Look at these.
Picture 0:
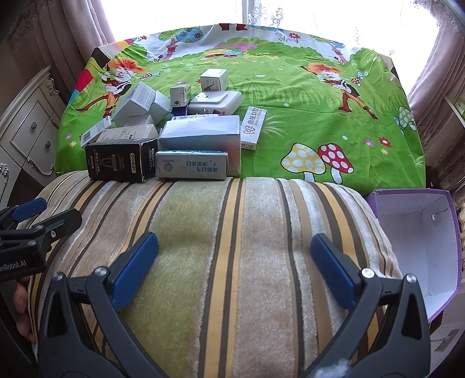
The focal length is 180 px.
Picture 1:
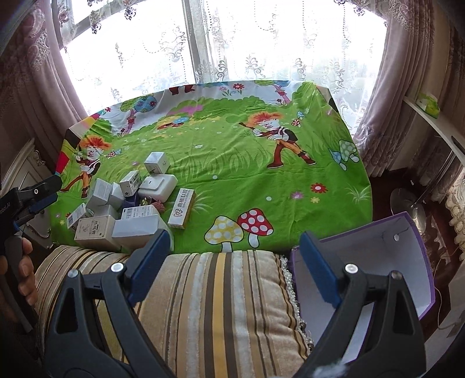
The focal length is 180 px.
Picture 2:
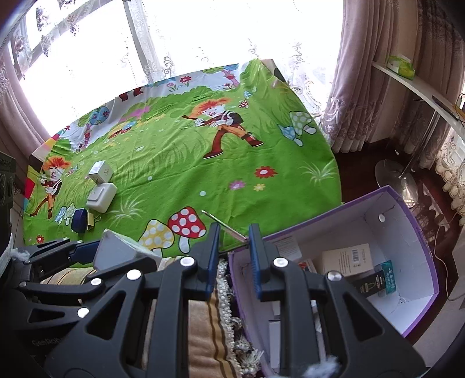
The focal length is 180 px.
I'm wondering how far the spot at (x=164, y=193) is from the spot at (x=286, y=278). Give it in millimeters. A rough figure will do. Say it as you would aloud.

two hundred sixty-seven millimetres

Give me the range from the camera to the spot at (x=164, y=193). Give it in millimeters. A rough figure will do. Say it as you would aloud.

two hundred ninety-one millimetres

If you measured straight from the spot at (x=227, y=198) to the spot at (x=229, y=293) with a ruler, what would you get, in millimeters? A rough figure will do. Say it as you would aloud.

one hundred thirty-nine millimetres

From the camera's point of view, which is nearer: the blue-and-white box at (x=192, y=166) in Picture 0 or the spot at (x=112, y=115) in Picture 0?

the blue-and-white box at (x=192, y=166) in Picture 0

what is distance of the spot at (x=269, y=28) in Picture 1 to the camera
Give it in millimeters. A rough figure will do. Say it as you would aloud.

five hundred eleven millimetres

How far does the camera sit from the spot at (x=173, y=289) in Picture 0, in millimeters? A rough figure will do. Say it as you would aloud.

eighty-five millimetres

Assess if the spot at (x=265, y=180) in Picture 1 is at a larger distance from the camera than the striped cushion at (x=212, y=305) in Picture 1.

yes

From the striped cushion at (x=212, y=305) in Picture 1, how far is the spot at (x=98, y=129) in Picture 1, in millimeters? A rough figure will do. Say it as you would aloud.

six hundred ninety-five millimetres

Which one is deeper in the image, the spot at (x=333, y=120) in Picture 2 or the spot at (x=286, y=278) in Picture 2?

the spot at (x=333, y=120) in Picture 2

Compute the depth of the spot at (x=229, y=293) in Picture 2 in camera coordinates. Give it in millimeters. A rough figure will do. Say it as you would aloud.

one hundred seventy-four millimetres

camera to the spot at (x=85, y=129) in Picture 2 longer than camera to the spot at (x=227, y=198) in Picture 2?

yes

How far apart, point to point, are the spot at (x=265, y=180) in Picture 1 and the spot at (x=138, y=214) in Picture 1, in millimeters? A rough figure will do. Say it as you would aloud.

two hundred forty-eight millimetres

